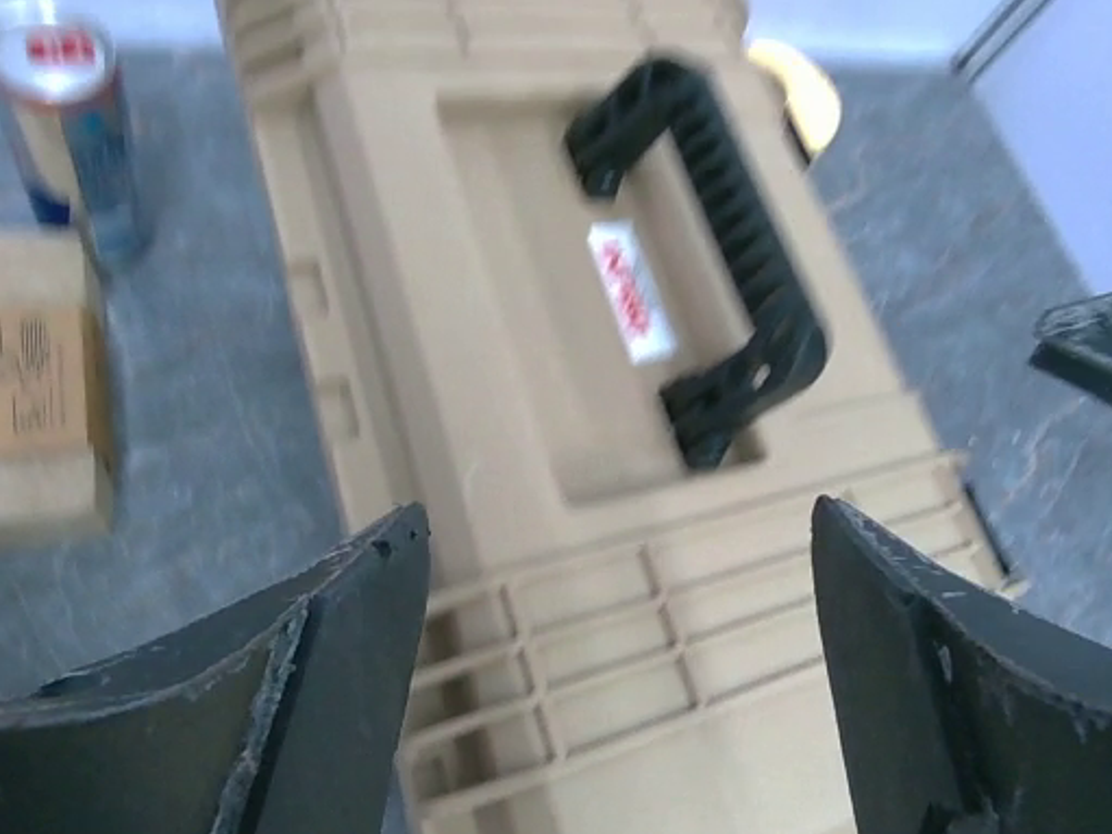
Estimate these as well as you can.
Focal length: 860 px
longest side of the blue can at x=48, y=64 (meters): 0.137
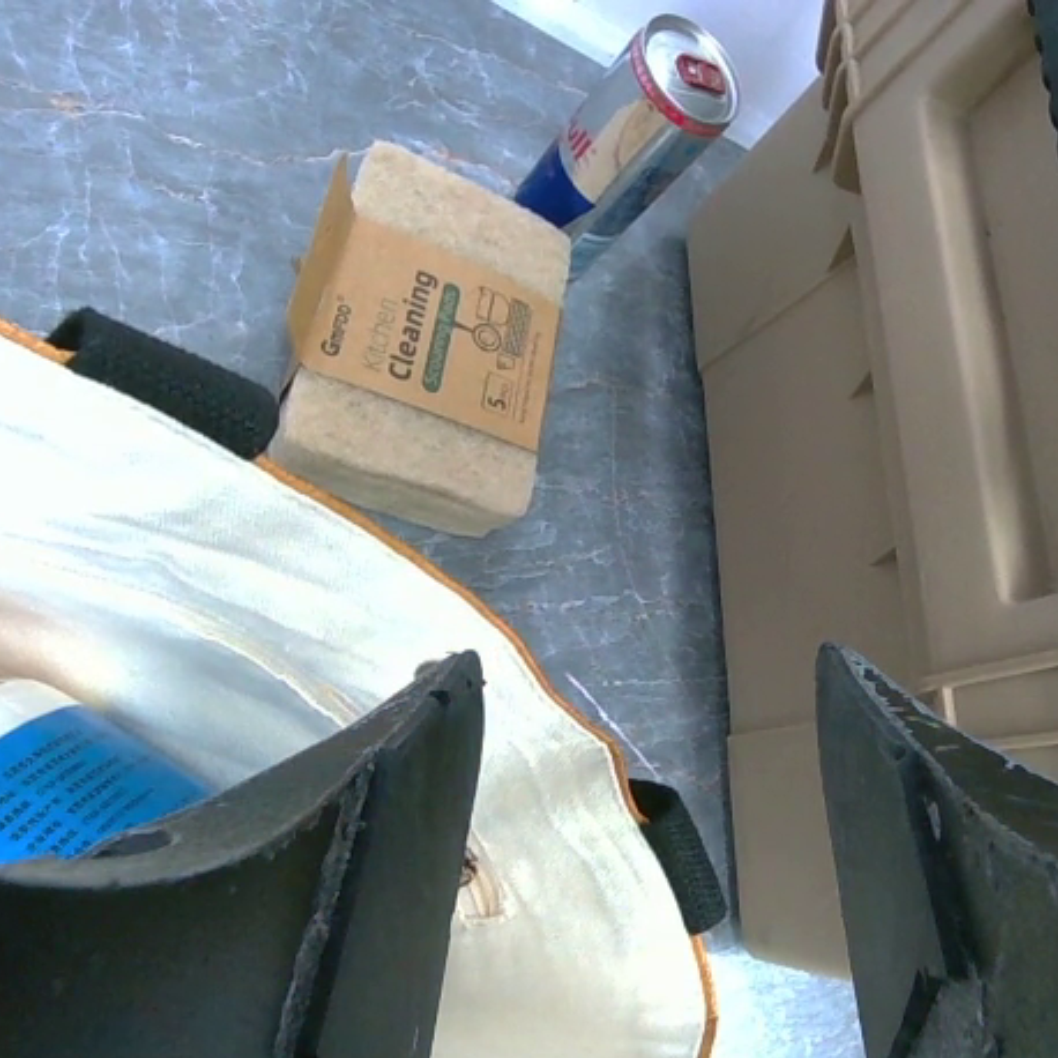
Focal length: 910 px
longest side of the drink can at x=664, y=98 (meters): 0.108
